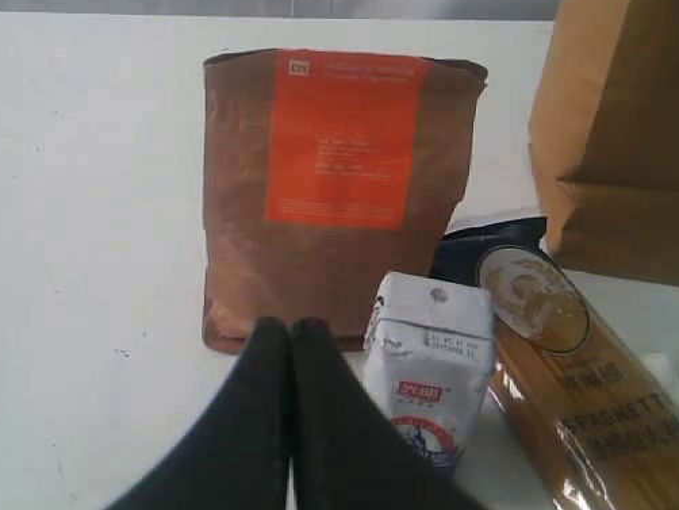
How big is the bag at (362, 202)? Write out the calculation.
Real size ≈ 11.8 cm
Opposite edges: (205, 199), (455, 204)
Apparent size = √((455 − 205)² + (204 − 199)²) = 250 px
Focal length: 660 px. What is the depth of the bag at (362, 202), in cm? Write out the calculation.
Depth = focal length × real size / apparent size = 660 × 11.8 / 250 = 31.2 cm
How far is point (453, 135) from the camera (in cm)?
30.2
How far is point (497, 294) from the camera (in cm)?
37.4
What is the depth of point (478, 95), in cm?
29.4
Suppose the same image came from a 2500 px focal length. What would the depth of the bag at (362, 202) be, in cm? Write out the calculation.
Depth = focal length × real size / apparent size = 2500 × 11.8 / 250 = 118.0 cm
